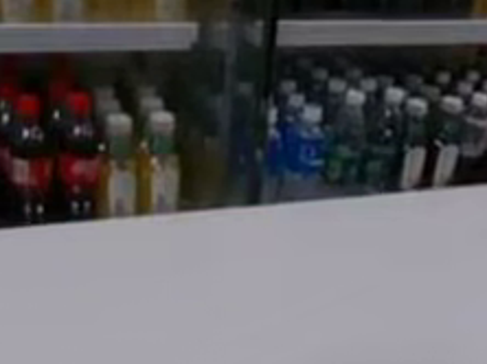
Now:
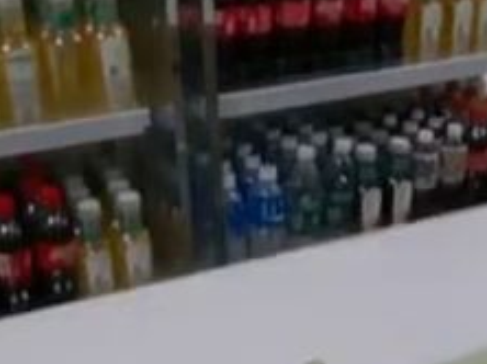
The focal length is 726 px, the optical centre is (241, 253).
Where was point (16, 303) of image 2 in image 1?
[30, 215]
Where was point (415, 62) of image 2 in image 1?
[484, 17]
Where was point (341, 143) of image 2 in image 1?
[392, 93]
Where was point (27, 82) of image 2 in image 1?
out of view
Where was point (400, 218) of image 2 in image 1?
[440, 182]
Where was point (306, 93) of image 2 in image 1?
[366, 32]
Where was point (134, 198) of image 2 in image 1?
[169, 119]
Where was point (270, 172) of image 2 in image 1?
[315, 112]
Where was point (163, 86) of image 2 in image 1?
[217, 1]
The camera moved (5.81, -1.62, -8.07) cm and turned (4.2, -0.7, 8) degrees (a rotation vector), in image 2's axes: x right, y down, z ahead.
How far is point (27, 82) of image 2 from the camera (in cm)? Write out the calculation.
Match in image 1: out of view, so can't triangulate
Estimated depth ≈ 108.7 cm
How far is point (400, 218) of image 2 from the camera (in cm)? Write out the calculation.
Match in image 1: (440, 182)
Lens distortion: small
Without the rotation = (440, 182) rotated by (-4.2, 0.7, -8) degrees = (440, 208)
Shift in x = 440 − 400 = 40 px
Pixels from centre = 440 − 241 = 199 px
Depth = (focal length × move right − pixels from centre × move ahead) ÷ shift = (726 × 5.81 − 199 × (-8.07)) ÷ 40 = (4218.06 − (-1605.93)) ÷ 40 = 5823.99 ÷ 40 = 145.6 cm
